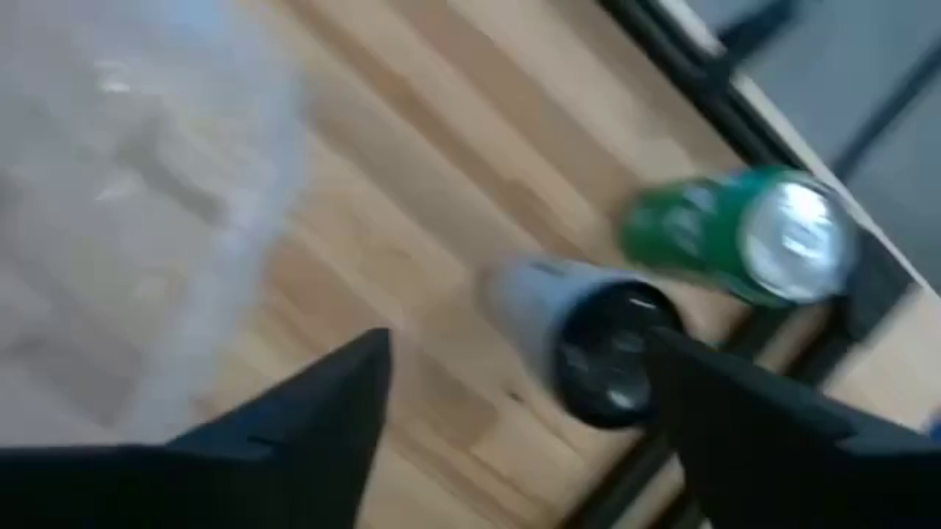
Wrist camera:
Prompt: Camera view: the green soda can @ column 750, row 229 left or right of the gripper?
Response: right

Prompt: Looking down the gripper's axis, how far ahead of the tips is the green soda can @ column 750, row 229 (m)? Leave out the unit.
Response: 0.105

